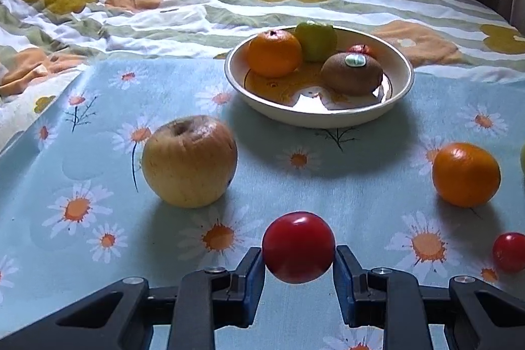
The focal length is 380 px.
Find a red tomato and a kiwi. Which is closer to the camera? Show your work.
Red tomato: pixel (299, 245), depth ≈ 13.7 cm
Kiwi: pixel (354, 75), depth ≈ 37.1 cm
Compare the depths: 13.7 < 37.1
Answer: red tomato
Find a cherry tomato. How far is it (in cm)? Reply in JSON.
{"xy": [514, 250], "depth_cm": 23.5}
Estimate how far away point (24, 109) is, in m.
0.665
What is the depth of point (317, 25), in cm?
41.0
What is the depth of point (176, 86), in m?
0.415
